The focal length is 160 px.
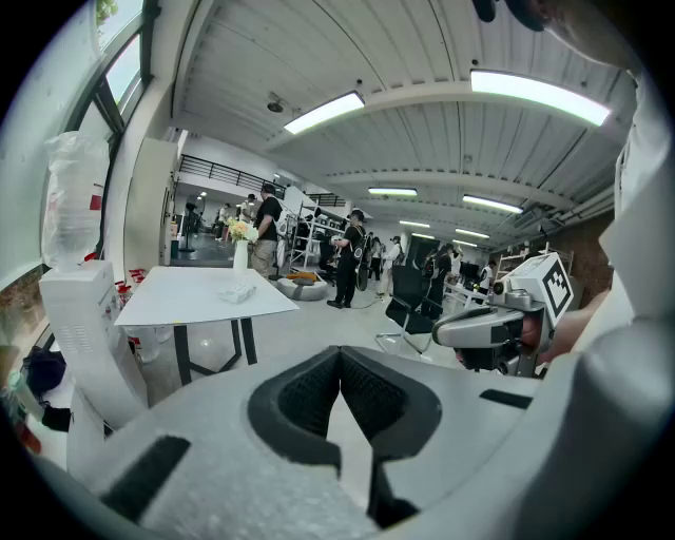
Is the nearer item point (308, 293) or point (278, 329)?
point (278, 329)

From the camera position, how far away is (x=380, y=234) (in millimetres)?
5806

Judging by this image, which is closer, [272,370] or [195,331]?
[272,370]

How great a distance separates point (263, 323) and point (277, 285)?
1094mm

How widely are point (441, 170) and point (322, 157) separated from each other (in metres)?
2.553

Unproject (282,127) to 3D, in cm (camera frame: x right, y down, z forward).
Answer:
(-98.5, -255.0, 220.4)

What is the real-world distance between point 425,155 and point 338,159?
6.115 ft

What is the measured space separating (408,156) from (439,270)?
84.78 inches

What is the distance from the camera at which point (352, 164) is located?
325.6cm

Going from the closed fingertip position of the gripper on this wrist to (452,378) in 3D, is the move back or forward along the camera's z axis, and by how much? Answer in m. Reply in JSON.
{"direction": "back", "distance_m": 0.056}

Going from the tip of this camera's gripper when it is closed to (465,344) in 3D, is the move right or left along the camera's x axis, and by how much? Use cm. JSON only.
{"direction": "right", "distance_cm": 13.6}

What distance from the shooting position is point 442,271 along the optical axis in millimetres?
2468

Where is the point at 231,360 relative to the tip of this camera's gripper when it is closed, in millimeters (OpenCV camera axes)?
(-852, 676, 924)

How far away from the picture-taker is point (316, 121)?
1.612 meters

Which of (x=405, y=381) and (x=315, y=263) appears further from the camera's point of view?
(x=315, y=263)

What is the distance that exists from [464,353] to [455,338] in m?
0.058

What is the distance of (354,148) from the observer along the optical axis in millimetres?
2603

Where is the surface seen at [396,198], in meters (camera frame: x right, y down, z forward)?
(1.892, -2.268, 4.709)

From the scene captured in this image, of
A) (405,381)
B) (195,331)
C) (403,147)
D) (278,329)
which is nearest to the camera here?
(405,381)

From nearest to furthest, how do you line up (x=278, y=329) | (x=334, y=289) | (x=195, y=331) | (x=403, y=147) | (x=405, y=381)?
(x=405, y=381)
(x=195, y=331)
(x=278, y=329)
(x=403, y=147)
(x=334, y=289)

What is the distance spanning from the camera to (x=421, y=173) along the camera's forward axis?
9.277 feet

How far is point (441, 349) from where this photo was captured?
1867 millimetres

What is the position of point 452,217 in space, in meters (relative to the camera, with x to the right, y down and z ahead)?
(3.968, -1.765, 4.622)

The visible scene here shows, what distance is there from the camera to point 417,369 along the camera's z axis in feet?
0.227

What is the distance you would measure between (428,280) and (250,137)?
13.818 feet

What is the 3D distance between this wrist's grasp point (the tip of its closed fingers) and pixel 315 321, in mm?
2151

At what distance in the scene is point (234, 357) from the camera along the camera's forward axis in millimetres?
1075
